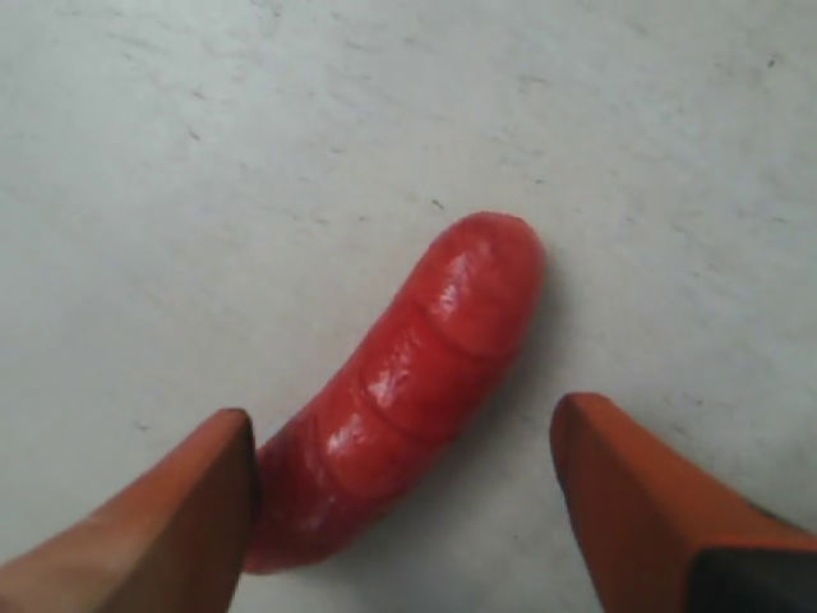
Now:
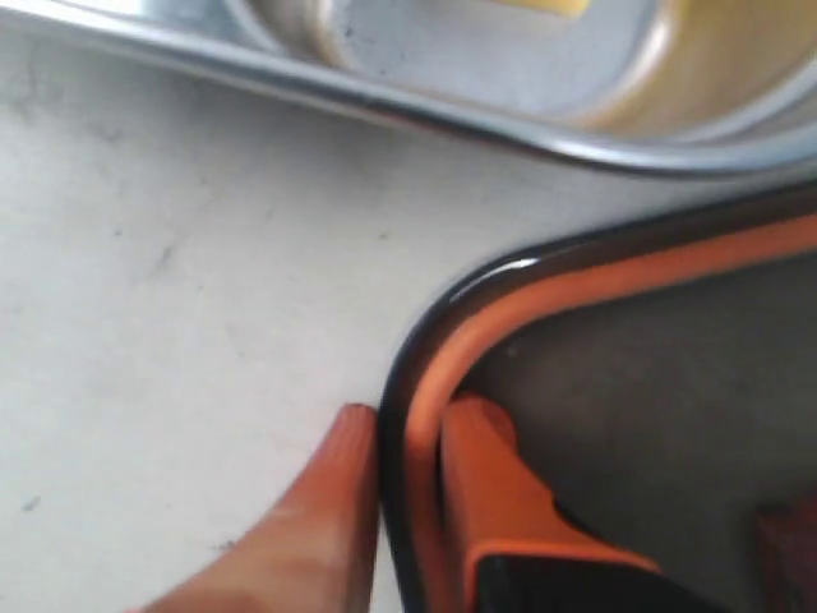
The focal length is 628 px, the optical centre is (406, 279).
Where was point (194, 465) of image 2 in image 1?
out of view
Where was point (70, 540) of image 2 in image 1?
out of view
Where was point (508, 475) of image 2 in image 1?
on the gripper
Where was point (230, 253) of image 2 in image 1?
out of view
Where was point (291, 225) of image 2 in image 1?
out of view
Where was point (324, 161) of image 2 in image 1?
out of view
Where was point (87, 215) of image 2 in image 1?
out of view
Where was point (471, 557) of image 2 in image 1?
on the gripper
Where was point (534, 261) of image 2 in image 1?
out of view
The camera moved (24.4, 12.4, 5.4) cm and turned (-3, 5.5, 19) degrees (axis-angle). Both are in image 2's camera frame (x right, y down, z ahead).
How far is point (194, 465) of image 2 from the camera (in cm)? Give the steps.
Same point in image 1: out of view, so can't triangulate
Estimated depth ≈ 11.8 cm
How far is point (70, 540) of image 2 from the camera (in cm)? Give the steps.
Same point in image 1: out of view, so can't triangulate
Estimated depth ≈ 11.9 cm
